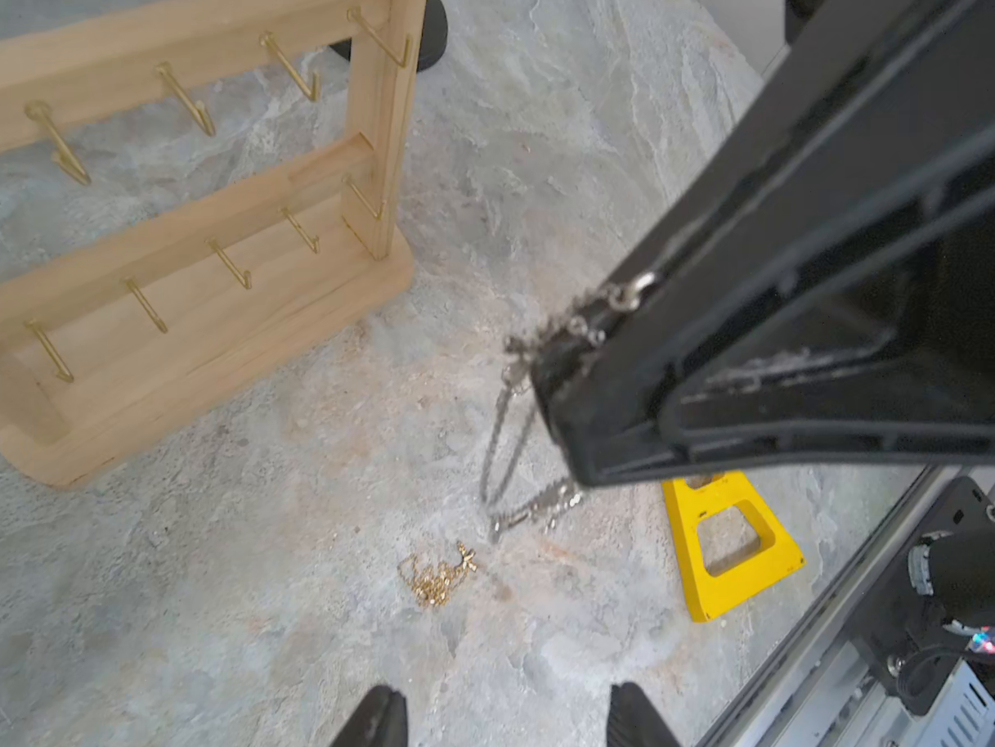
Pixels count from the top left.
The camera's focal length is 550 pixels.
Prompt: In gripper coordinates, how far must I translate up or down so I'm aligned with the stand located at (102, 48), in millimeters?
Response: Up 100 mm

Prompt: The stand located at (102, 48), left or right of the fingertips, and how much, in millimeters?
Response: Left 129 mm

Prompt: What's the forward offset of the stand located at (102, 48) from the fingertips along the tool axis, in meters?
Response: 0.139 m

